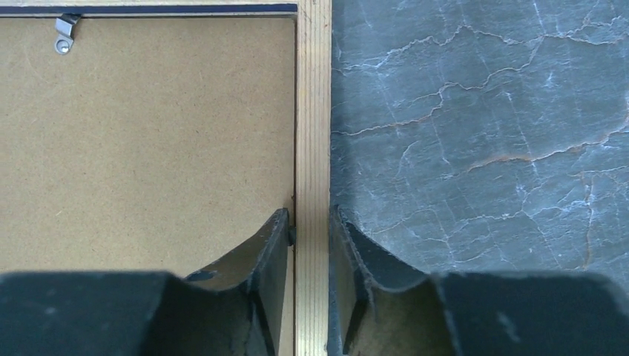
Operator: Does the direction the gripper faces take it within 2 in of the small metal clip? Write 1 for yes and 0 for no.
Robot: 0
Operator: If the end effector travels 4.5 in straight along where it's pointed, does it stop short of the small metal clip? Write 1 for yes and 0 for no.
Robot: 0
